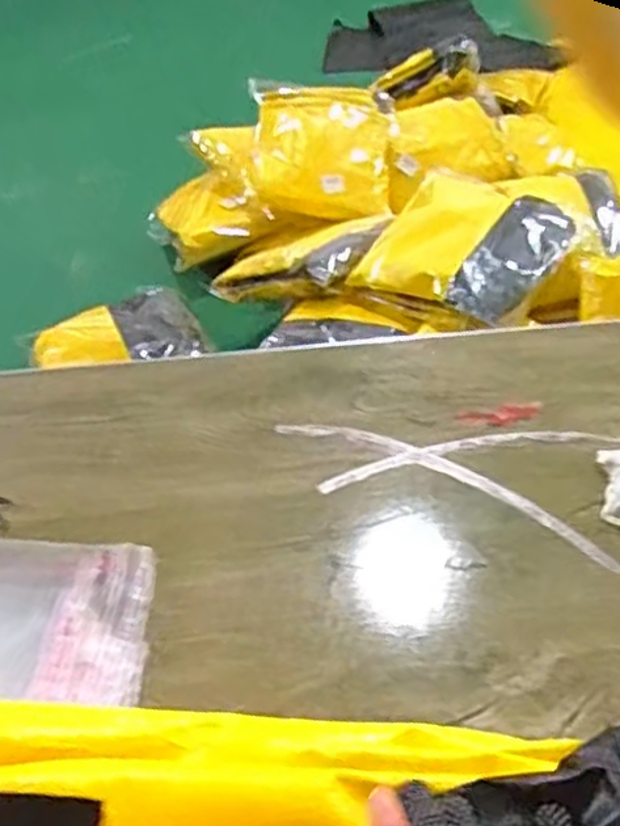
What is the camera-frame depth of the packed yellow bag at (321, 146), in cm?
151.8
